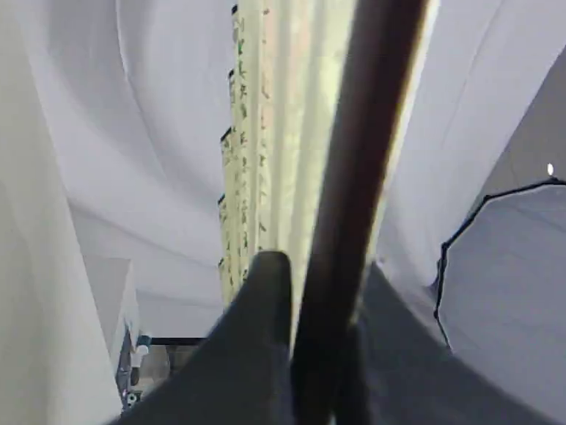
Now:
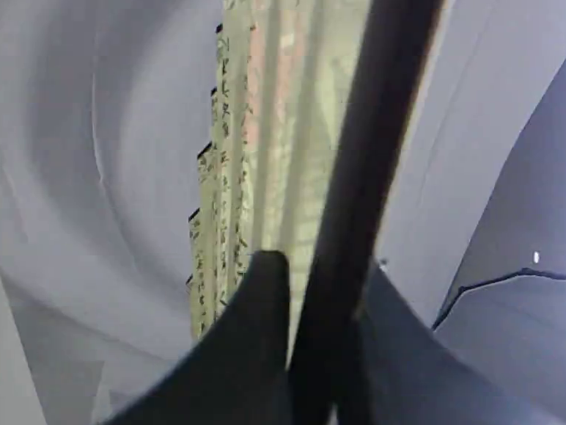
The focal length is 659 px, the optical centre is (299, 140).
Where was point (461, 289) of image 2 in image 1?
[486, 198]
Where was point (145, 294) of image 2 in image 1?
[171, 196]
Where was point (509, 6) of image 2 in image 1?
out of view
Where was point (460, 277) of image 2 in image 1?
[488, 186]
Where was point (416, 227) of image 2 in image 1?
[452, 133]
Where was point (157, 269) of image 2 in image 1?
[183, 170]
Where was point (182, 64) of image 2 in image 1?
out of view
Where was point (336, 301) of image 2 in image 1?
on the gripper
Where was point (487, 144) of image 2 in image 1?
[537, 45]
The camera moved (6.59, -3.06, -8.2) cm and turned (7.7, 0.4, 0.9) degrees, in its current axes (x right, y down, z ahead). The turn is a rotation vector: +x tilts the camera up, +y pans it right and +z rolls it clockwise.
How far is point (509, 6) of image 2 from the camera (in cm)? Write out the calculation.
Match in image 1: out of view, so can't triangulate
Depth by eye ≈ 130.4 cm
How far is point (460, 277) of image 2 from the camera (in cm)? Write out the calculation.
Match in image 1: (488, 186)
Lens distortion: small
With the camera's turn undone = (488, 186) rotated by (-7.7, -0.4, -0.9) degrees = (488, 273)
Parallax in x = 488 − 460 = 28 px
Pixels from centre = 488 − 299 = 189 px
Depth = (focal length × move right − pixels from centre × move ahead) / parallax = (659 × 6.59 − 189 × (-8.2)) / 28 = (4342.81 − (-1549.8)) / 28 = 5892.61 / 28 = 210.5 cm
